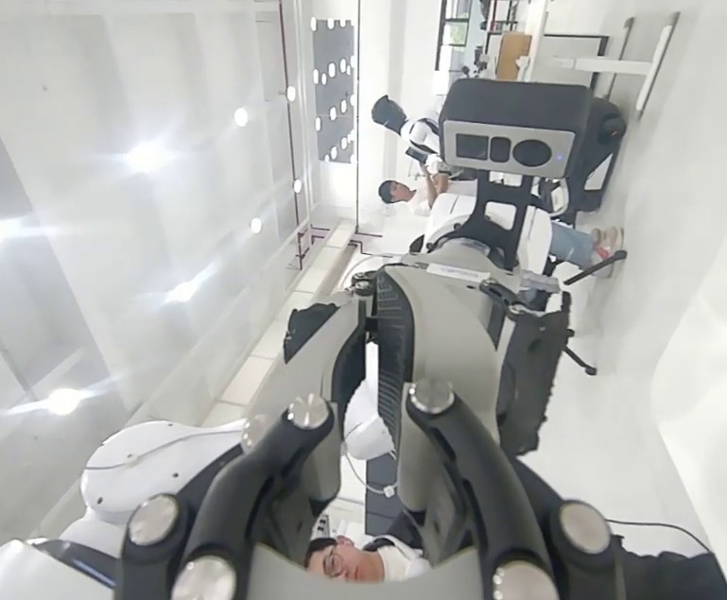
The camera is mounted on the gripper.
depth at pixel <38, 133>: 3.34 m
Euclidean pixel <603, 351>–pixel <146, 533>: 2.58 m
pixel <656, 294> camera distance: 1.81 m
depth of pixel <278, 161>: 6.41 m
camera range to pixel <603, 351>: 2.26 m
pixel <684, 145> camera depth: 1.75 m
